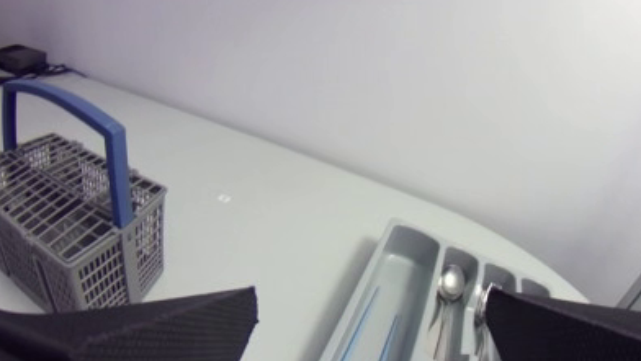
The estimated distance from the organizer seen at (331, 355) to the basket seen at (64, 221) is 283 mm.
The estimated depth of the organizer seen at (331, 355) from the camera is 327 mm.
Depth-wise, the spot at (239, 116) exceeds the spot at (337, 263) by 329 mm.
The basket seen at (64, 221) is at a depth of 283 mm.
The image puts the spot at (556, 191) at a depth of 695 mm.
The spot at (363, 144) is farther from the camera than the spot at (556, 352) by 734 mm.
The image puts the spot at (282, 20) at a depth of 734 mm.
